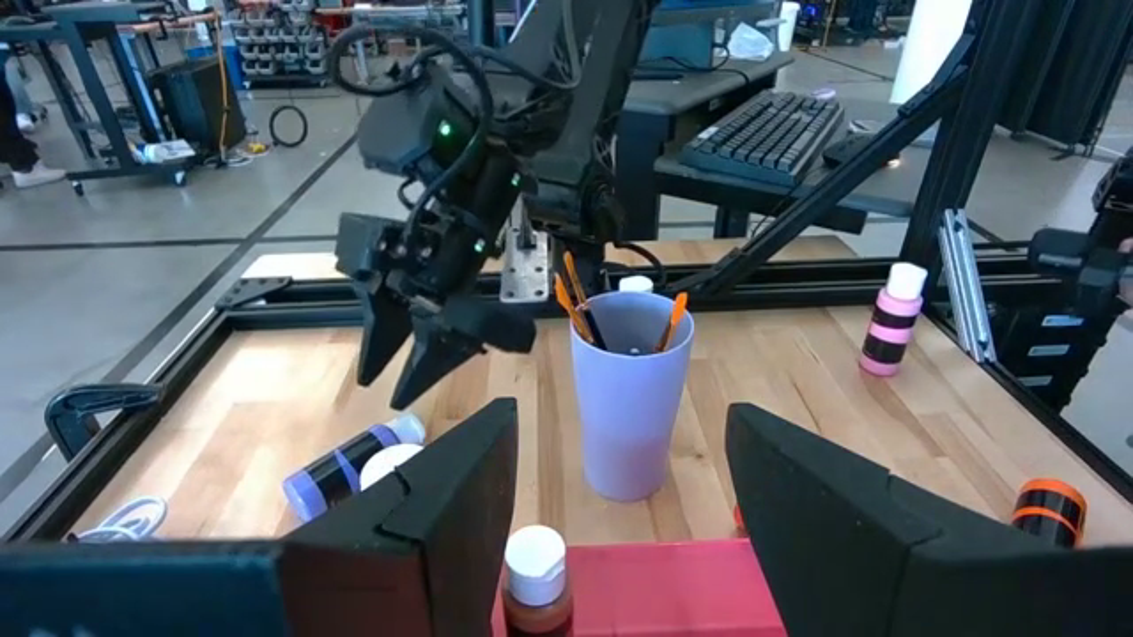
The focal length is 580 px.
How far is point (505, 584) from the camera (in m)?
0.250
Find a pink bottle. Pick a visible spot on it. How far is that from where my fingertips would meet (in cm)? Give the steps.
Where the fingertips would meet: at (624, 424), depth ~ 11.0 cm
Pink bottle: at (894, 319), depth ~ 48.2 cm
Ahead = object depth - fingertip depth = 48.2 - 11.0 = 37.2 cm
Right of the fingertips ~ 26.3 cm
Down from the fingertips ~ -2.3 cm
Distance = sqrt(ahead**2 + right**2 + down**2) = sqrt(37.2**2 + 26.3**2 + (-2.3)**2) = 45.6 cm
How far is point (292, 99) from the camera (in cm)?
480.0
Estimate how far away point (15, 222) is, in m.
3.029
